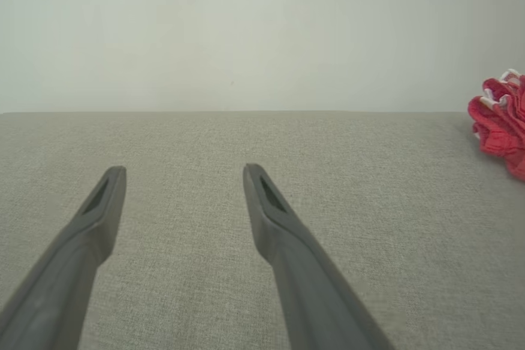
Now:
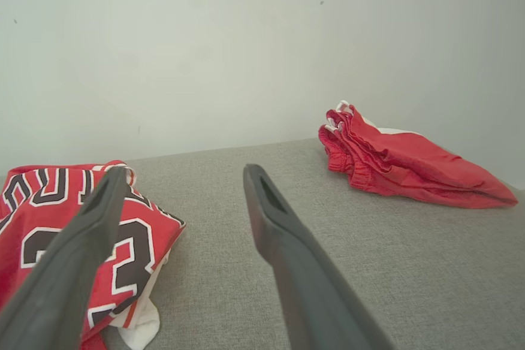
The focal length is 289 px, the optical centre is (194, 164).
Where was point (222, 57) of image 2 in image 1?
[346, 3]
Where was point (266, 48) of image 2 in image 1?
out of view
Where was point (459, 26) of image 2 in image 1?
out of view
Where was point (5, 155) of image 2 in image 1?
[98, 93]
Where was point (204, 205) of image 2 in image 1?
[323, 169]
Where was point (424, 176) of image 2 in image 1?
out of view
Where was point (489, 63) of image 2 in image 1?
out of view
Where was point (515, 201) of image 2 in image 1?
out of view
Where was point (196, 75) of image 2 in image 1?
[310, 23]
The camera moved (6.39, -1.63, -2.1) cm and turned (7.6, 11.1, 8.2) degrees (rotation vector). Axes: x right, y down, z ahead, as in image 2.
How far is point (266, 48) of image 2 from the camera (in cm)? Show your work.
Match in image 1: out of view, so can't triangulate
Depth by eye ≈ 55.0 cm
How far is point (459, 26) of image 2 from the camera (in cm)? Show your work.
Match in image 1: out of view, so can't triangulate
Depth by eye ≈ 52.2 cm
